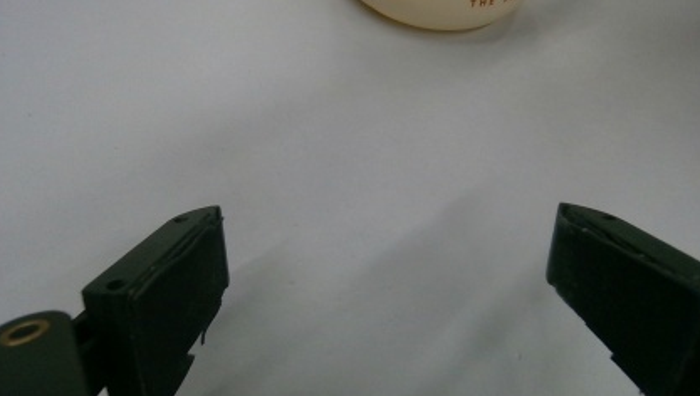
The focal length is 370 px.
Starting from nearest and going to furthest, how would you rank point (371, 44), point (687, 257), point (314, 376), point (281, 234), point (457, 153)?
1. point (687, 257)
2. point (314, 376)
3. point (281, 234)
4. point (457, 153)
5. point (371, 44)

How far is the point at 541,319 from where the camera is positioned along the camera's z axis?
0.379 ft

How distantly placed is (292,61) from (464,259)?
0.111 metres

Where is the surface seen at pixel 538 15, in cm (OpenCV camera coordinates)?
(10.0, -9.7, 19.4)

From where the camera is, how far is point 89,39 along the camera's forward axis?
16.0 cm

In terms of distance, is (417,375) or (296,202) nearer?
(417,375)

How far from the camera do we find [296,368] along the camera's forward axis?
10.4 cm

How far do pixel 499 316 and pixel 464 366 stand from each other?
2.0cm

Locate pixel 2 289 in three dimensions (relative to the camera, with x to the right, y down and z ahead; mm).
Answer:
(-104, 27, 108)

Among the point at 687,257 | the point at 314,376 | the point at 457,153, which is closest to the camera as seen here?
the point at 687,257

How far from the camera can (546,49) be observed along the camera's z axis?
7.10 inches

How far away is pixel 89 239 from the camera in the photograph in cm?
11.8

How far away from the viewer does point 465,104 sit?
158 mm

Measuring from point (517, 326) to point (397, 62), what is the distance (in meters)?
0.120

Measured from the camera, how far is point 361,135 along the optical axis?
0.146m

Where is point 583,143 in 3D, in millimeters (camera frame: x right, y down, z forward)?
(98, -23, 152)

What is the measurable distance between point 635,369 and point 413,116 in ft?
0.362

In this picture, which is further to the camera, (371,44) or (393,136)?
(371,44)

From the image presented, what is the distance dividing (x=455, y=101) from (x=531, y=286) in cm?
8.2

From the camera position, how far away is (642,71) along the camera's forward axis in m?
0.178

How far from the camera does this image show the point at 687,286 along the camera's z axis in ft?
0.195

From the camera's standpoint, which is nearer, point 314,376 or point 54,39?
point 314,376

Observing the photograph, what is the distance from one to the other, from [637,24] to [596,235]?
18.9cm
